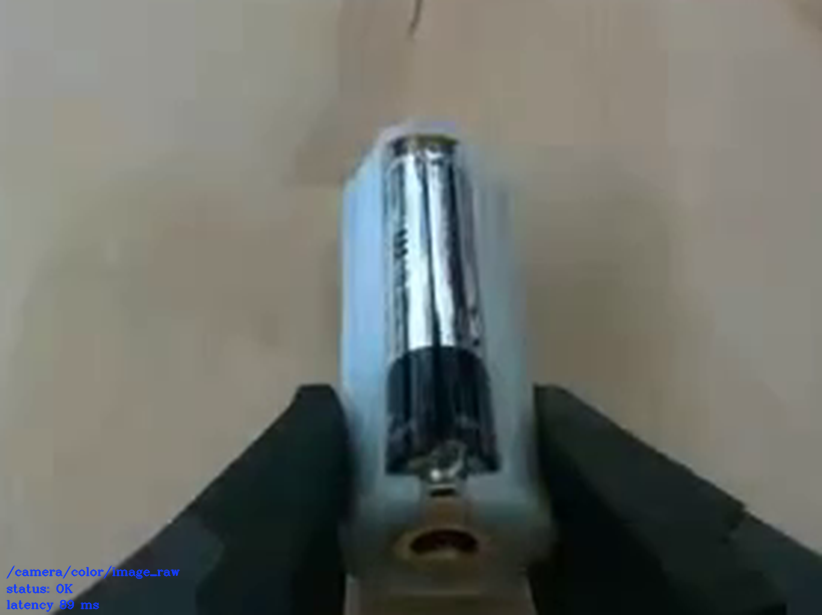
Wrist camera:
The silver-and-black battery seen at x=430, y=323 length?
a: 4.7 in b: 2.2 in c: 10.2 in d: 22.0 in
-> b
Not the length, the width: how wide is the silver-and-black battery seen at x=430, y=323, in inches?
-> 0.8 in
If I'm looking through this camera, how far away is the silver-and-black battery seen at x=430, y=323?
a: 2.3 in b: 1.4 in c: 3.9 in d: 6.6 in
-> c
